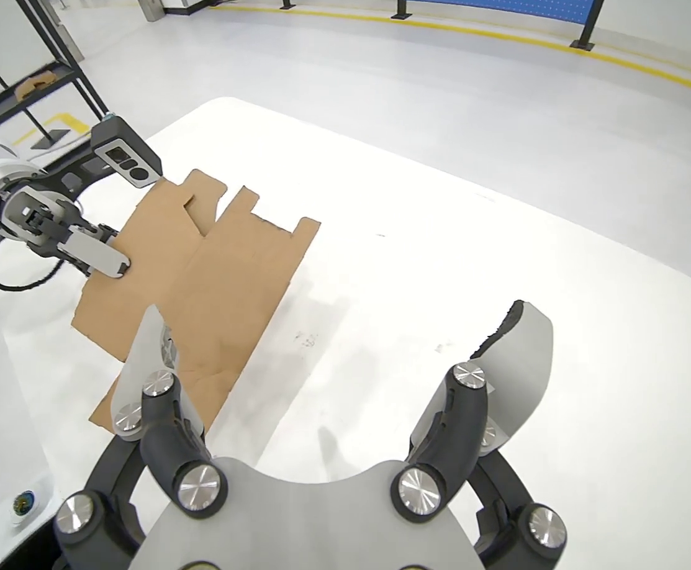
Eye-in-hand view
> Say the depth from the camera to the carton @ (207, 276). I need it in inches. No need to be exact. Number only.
9
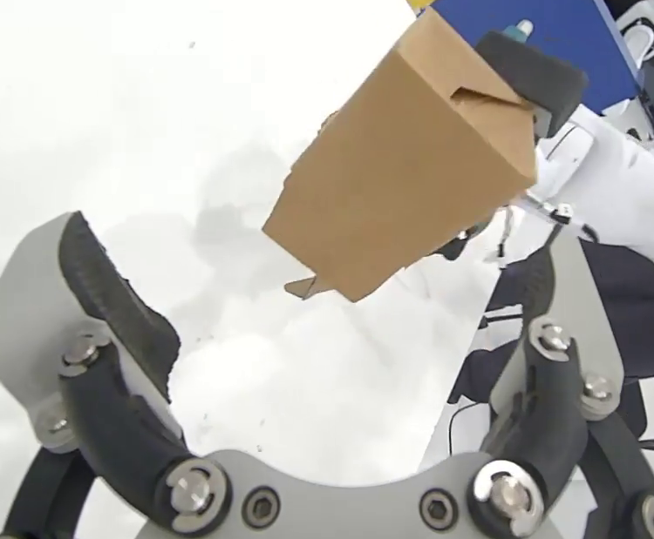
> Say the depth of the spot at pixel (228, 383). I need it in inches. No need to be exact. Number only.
13
